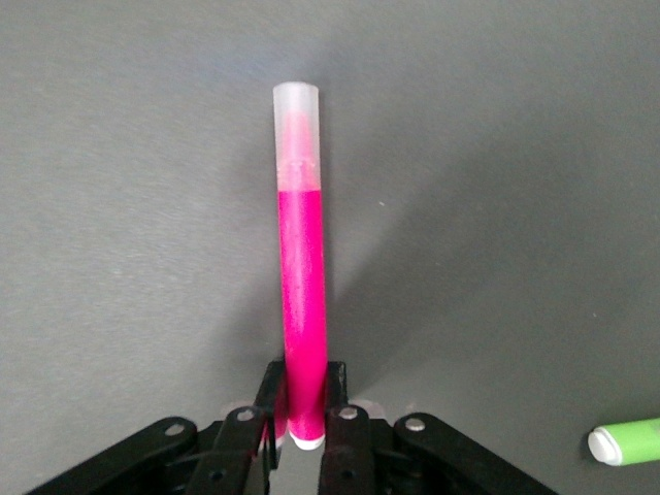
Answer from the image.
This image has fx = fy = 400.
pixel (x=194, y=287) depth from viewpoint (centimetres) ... 15
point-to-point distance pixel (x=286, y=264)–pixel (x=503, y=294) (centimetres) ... 9
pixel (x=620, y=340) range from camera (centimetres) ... 17
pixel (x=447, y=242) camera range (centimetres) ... 16
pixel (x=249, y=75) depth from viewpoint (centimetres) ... 14
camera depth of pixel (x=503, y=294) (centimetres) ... 16
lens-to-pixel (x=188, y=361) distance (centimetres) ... 16
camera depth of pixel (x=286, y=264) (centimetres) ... 14
